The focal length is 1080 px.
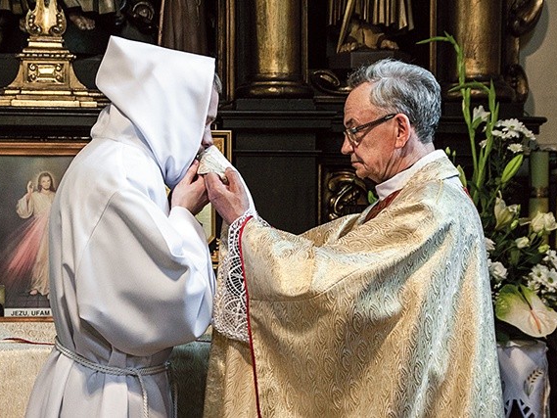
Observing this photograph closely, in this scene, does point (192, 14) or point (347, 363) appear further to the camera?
point (192, 14)

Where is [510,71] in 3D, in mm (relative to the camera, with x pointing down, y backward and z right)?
(-725, -5735, 1227)

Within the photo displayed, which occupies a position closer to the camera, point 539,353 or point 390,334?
point 390,334

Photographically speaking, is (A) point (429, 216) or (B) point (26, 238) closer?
(A) point (429, 216)

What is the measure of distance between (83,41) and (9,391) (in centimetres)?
236

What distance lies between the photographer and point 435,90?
10.9 ft

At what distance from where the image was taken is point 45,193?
455 centimetres

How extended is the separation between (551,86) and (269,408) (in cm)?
352

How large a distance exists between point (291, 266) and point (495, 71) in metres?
2.74

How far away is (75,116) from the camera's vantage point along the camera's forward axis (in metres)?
4.86

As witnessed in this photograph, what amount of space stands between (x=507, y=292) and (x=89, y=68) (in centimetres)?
236

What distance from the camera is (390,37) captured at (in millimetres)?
5543

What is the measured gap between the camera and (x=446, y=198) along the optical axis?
10.3ft

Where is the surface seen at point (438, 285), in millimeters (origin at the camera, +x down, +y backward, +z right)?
(211, -2999, 441)

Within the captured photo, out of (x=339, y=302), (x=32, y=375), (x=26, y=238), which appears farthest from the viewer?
(x=26, y=238)

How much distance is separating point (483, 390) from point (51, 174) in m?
2.25

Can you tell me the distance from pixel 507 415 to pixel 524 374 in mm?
172

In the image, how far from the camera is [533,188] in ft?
16.5

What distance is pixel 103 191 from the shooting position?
277cm

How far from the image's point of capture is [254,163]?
16.4 feet

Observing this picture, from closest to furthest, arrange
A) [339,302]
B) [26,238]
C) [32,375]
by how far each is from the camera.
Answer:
1. [339,302]
2. [32,375]
3. [26,238]

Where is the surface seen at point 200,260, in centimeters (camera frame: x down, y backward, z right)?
(14, -289, -21)

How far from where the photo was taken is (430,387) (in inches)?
118
